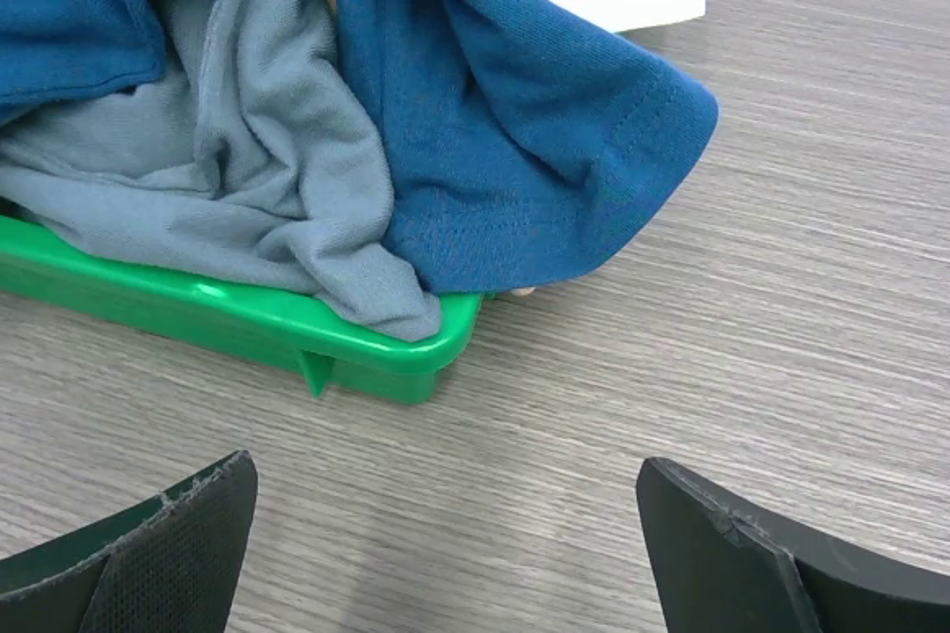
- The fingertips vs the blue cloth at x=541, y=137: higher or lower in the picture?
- Lower.
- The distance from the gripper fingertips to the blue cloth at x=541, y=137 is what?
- Around 0.094 m.
